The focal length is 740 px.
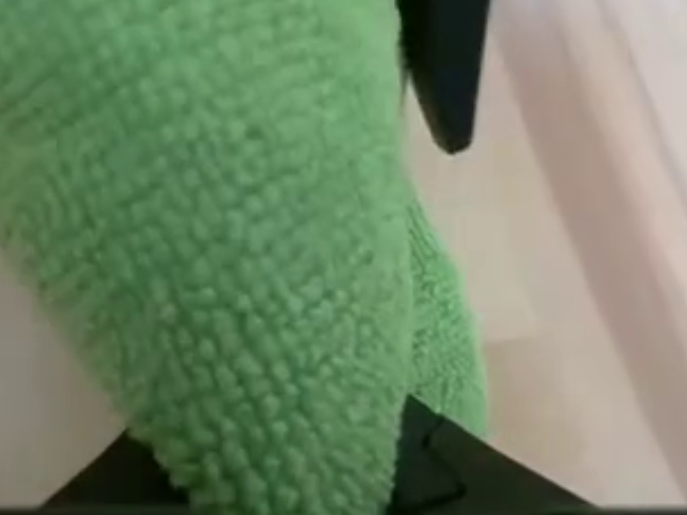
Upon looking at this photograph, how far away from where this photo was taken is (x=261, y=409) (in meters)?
0.067

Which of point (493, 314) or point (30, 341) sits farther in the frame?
point (493, 314)

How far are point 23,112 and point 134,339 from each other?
2.5 cm

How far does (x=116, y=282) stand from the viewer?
0.224 ft

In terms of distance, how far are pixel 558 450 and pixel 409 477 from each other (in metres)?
0.160

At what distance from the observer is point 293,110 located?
2.90 inches

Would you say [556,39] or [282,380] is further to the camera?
[556,39]

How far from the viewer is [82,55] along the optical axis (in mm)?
67

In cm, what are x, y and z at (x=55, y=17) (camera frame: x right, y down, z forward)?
(-2.8, -2.3, 6.7)

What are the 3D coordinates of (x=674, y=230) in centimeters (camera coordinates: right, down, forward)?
(10.3, -0.9, 25.7)

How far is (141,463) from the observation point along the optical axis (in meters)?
0.064

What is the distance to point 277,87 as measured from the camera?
0.240 feet

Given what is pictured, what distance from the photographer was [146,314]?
0.223 feet

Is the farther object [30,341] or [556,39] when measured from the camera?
[556,39]

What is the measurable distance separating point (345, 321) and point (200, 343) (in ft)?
0.048

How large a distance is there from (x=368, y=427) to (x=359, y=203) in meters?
0.022

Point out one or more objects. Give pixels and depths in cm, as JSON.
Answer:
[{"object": "green towel", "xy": [270, 461], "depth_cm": 6.7}]

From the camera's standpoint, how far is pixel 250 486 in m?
0.066
